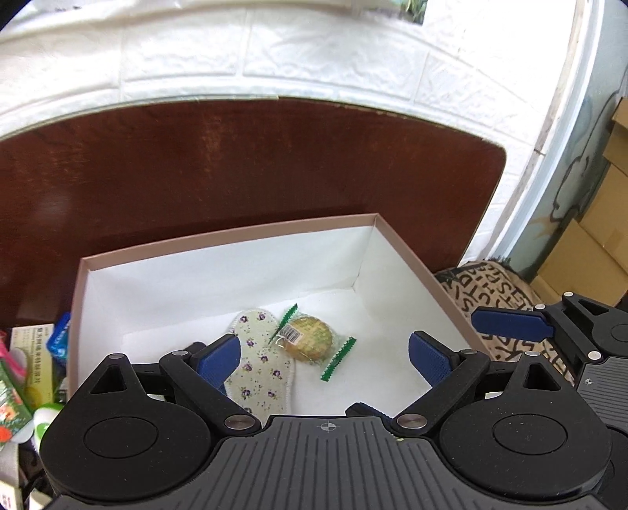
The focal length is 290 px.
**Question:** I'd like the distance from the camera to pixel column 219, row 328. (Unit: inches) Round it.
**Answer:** 12

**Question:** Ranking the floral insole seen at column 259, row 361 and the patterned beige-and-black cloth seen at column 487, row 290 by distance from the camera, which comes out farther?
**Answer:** patterned beige-and-black cloth

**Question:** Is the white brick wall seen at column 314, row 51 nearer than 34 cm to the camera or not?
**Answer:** yes

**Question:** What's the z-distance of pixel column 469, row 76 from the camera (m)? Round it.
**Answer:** 0.29

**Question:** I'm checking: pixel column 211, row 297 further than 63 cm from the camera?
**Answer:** no

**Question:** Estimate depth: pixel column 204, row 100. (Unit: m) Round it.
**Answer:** 0.17

